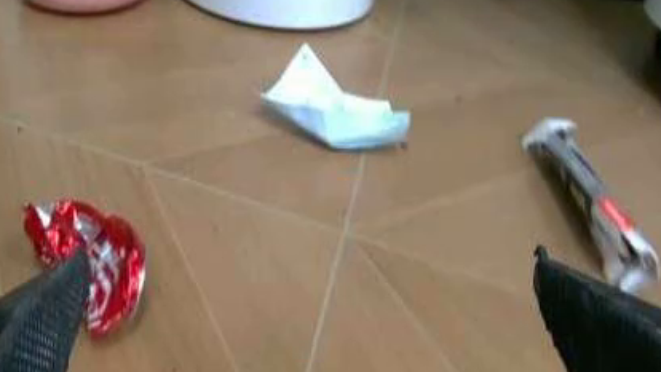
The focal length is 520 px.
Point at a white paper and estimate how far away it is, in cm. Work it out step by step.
Location: (347, 122)
Edge pixels: (283, 72), (390, 145)
Size in pixels = sqrt((390 - 283)^2 + (145 - 72)^2) = 130 px
Real size: about 14.0 cm
Depth = focal length * real size / size in pixels = 520 * 14.0 / 130 = 56.0 cm
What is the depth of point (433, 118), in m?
0.639
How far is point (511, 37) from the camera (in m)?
0.833
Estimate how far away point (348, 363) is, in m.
0.389
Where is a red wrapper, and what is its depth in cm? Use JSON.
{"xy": [63, 225], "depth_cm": 39.4}
